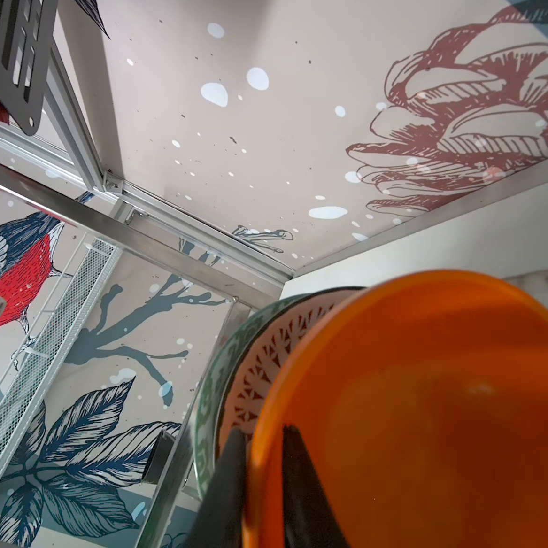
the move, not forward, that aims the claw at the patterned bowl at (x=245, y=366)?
Left by 0.6cm; up by 0.1cm.
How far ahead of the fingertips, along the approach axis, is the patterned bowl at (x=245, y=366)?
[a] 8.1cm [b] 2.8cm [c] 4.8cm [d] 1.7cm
b
